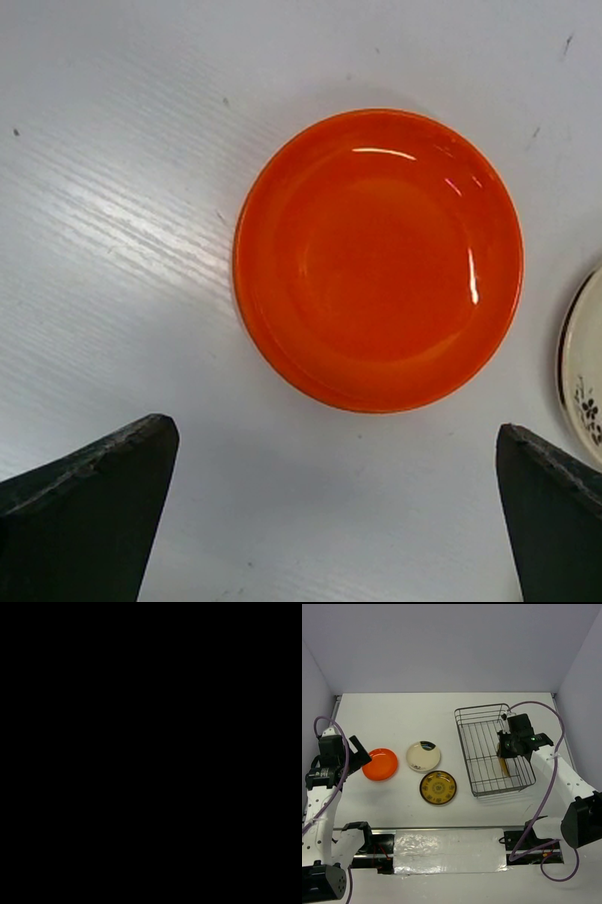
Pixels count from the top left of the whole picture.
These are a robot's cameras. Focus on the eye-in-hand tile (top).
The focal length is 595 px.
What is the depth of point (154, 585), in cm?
30.5
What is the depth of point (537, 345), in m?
0.349
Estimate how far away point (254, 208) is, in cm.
28.2
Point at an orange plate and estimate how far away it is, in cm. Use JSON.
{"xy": [379, 256], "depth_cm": 31.1}
